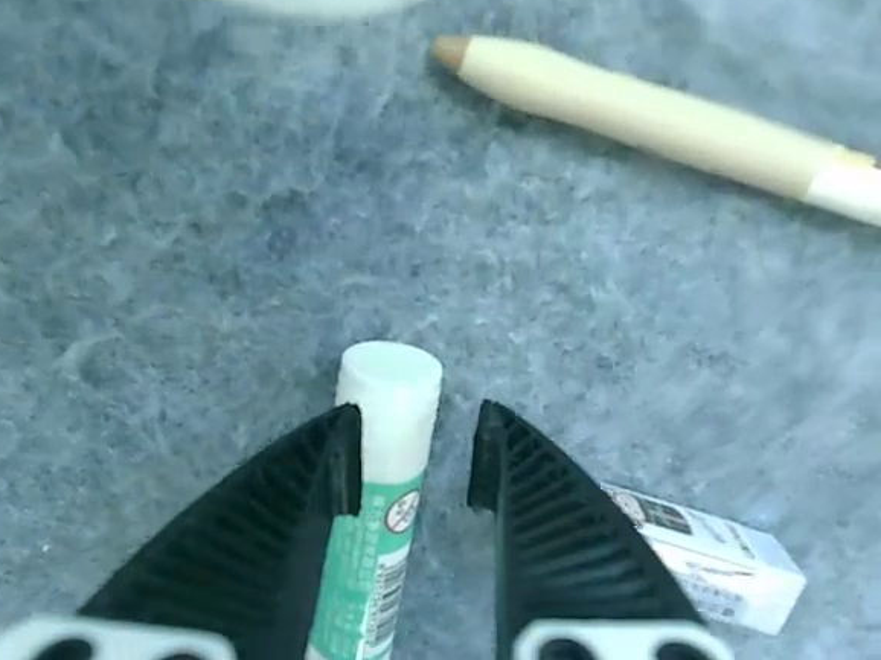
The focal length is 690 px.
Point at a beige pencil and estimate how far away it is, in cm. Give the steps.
Position in the image: (636, 121)
Endpoints: (651, 152), (672, 89)
Apparent size = sqrt((672 - 651)^2 + (152 - 89)^2) = 66 px
True size: about 1.1 cm
Distance from the camera = focal length * true size / apparent size = 690 * 1.1 / 66 = 11.5 cm
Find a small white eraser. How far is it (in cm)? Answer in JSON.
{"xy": [708, 554], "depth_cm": 13.6}
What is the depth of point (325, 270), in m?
0.14
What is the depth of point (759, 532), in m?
0.15
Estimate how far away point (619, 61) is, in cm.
12.3
